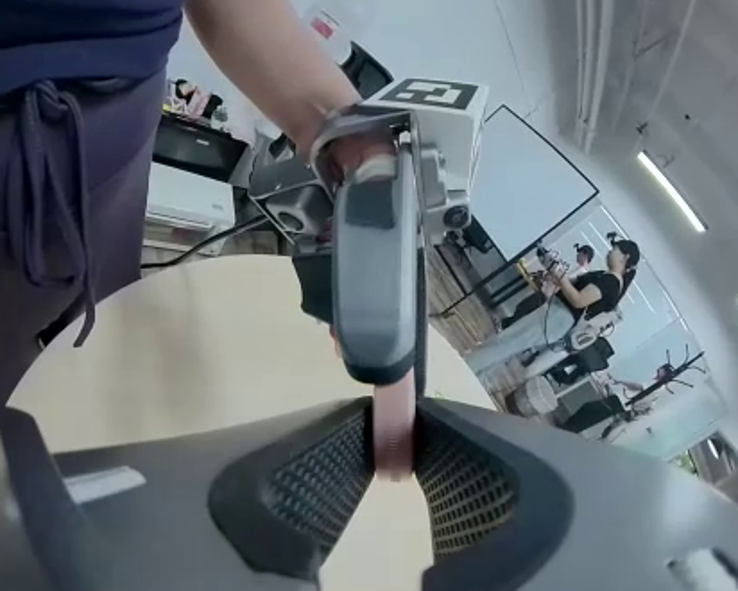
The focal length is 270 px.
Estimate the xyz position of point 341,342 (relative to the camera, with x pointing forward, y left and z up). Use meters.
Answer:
(0.086, 0.009, -0.015)

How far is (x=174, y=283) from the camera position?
0.34 m

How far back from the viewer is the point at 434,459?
9.0 cm

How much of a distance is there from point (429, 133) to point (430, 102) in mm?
18

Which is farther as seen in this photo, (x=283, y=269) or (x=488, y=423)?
(x=283, y=269)

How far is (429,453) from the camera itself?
9.5cm

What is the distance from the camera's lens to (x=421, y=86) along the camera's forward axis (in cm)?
14.2

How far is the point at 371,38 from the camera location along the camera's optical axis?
4.132 ft

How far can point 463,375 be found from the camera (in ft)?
2.35

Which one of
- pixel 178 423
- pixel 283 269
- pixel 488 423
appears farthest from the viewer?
pixel 283 269

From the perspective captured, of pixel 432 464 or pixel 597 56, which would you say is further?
pixel 597 56

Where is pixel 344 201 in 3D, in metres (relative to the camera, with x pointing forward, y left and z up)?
(0.094, 0.009, 0.034)

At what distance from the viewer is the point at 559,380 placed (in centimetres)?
299.7

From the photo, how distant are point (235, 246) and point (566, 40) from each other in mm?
3657

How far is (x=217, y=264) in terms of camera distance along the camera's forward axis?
1.326 ft

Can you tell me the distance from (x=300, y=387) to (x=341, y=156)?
343 mm

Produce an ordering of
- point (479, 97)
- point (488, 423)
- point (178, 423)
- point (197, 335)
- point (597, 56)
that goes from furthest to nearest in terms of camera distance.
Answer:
point (597, 56) > point (197, 335) > point (178, 423) > point (479, 97) > point (488, 423)

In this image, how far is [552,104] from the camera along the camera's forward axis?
259.7 centimetres

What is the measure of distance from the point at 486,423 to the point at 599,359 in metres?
3.91

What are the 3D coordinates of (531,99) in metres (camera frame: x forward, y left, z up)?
(2.377, -1.895, 2.322)

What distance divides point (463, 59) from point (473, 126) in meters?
2.46

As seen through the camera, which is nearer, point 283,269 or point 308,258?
point 308,258
